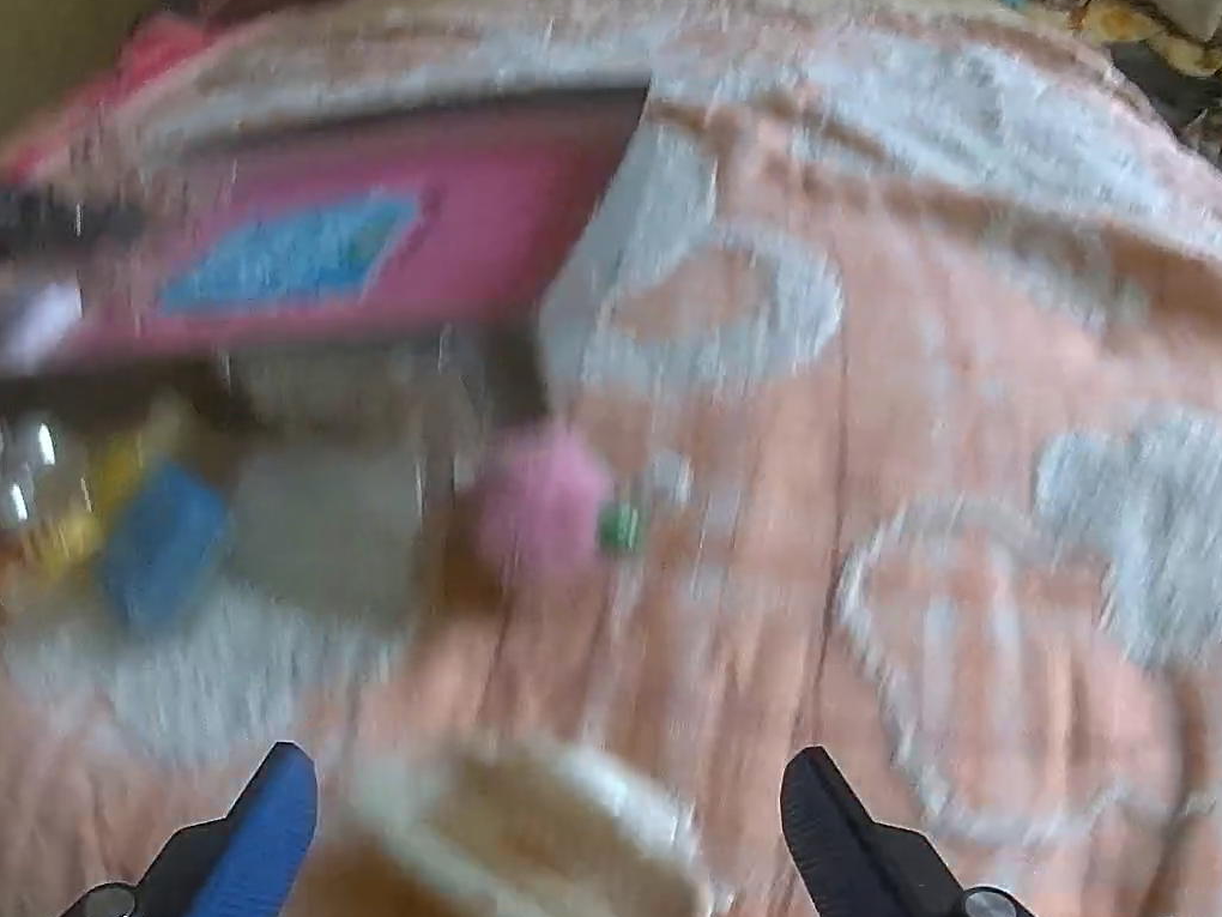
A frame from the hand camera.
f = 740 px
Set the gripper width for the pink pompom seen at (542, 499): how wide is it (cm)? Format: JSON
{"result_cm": 3.5}

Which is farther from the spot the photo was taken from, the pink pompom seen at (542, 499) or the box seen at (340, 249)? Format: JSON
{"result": "box"}

